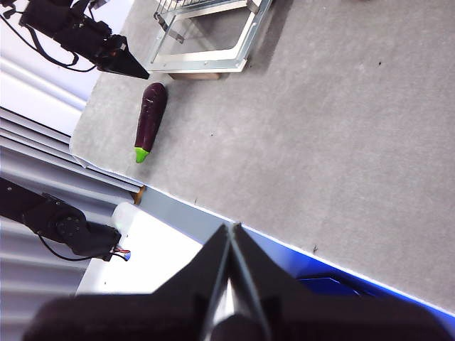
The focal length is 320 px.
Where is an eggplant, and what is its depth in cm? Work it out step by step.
Position in the image: (147, 121)
Edge pixels: (144, 159), (157, 82)
Span in pixels = sqrt((157 - 144)^2 + (159 - 82)^2) = 78 px
Actual span ≈ 16.2 cm
Distance from the camera = focal length * actual span / span in pixels = 320 * 16.2 / 78 = 66.5 cm
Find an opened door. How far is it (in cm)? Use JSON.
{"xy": [213, 39], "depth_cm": 65.1}
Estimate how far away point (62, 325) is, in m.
0.052
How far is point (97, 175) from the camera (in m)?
1.674
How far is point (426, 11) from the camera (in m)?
0.398
